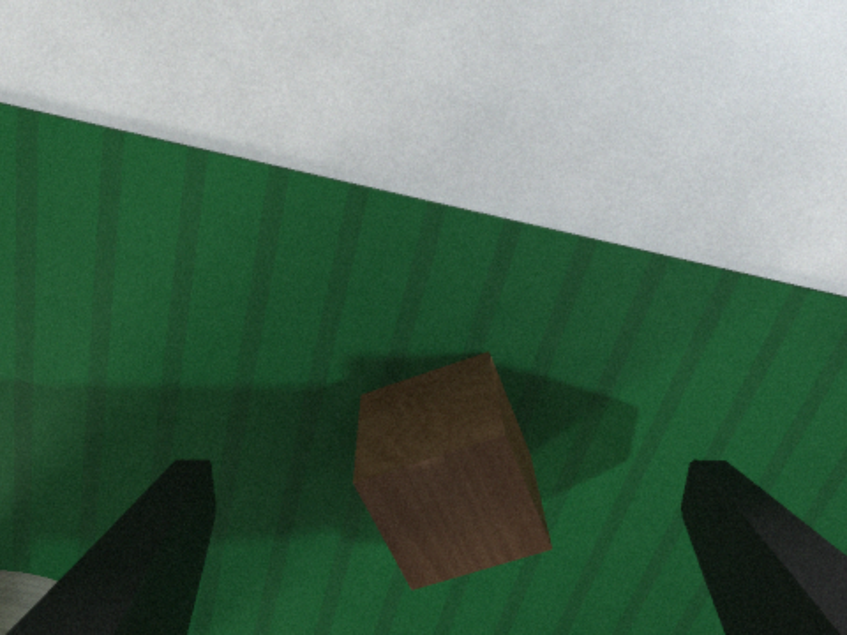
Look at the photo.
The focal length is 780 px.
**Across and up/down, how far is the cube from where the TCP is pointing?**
0.1 cm left, 0.9 cm up.

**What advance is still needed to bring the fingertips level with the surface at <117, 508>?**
Approx. 1.9 cm.

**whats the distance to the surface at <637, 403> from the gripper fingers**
Approx. 4.3 cm.

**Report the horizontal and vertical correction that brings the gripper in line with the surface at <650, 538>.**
4.6 cm right, 3.0 cm down.

